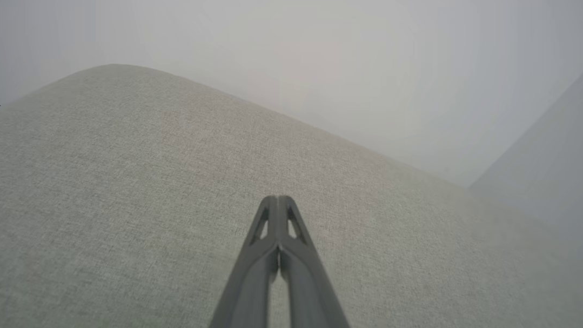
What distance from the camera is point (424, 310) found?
225mm

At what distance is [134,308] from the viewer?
0.15 m

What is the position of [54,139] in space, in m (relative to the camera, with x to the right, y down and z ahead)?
(-0.220, -0.024, 0.234)

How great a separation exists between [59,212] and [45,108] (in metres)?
0.16

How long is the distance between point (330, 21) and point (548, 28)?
1.507 ft

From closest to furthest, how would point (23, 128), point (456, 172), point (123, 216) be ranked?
point (123, 216)
point (23, 128)
point (456, 172)

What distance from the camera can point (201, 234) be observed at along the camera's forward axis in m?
0.20

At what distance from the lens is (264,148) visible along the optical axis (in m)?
0.33

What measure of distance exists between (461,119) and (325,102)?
1.124ft

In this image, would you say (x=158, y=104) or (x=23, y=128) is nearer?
(x=23, y=128)

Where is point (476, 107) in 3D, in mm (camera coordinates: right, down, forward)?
(446, -137, 648)

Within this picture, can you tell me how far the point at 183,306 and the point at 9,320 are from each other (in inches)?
3.59

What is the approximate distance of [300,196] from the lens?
0.913 ft

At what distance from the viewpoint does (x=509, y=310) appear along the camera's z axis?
10.40 inches

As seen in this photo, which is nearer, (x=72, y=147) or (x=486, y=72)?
(x=72, y=147)

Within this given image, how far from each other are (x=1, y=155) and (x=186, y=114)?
181 mm

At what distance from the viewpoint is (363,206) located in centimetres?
30.6

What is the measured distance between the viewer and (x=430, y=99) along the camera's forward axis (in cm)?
64.2

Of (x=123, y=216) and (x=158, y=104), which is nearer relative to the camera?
(x=123, y=216)

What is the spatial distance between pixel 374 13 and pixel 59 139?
0.57 m

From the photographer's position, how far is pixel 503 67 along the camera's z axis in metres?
0.60

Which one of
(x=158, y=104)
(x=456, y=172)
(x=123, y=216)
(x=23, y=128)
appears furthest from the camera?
(x=456, y=172)

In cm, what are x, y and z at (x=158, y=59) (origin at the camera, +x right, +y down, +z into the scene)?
(-30.5, -24.0, 60.1)
